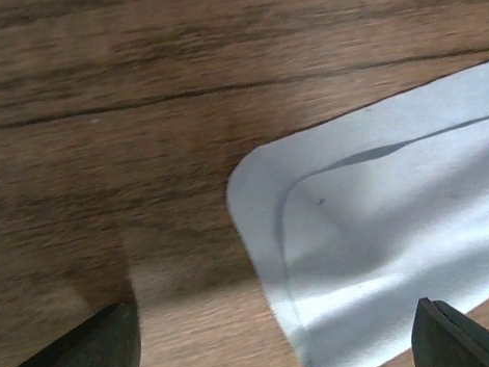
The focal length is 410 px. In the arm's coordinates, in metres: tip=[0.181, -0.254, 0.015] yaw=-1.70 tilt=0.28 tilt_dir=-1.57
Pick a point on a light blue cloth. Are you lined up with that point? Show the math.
Light blue cloth: pixel (426, 226)
Spot straight below the gripper: (265, 298)
Offset right in the picture ≈ 0.041 m
Offset up in the picture ≈ 0.016 m
Picture right, in the arm's axes = (cos(yaw), sin(yaw)) = (cos(-1.70), sin(-1.70)) = (-0.129, -0.992)
Picture up, in the arm's axes = (-sin(yaw), cos(yaw)) = (0.992, -0.129)
Move = offset right * picture right + offset up * picture up = 0.041 * (-0.129, -0.992) + 0.016 * (0.992, -0.129) = (0.011, -0.043) m
Target = tip + move = (0.181, -0.254) + (0.011, -0.043) = (0.192, -0.297) m
Length of the move = sqrt(0.011^2 + (-0.043)^2) = 0.044 m
Lined up (within 0.02 m)? 0.044 >= 0.02, so no
